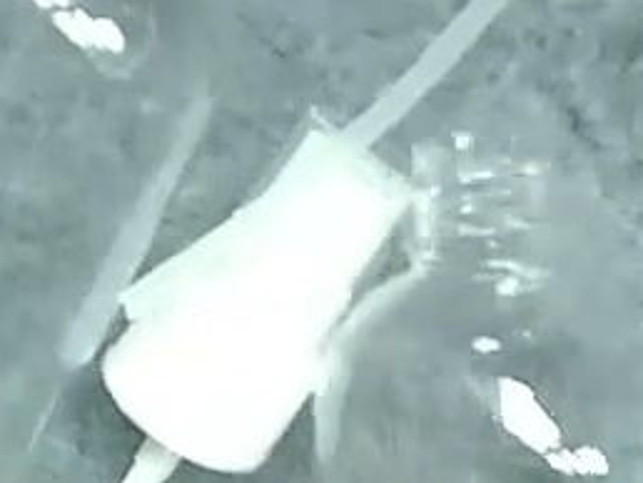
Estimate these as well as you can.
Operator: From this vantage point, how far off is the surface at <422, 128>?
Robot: That's 14 cm.
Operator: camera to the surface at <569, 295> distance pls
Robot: Depth: 14 cm.
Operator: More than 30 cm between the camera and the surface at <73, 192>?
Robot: No
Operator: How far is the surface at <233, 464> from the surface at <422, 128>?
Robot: approx 5 cm
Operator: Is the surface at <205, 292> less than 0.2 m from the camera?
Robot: Yes
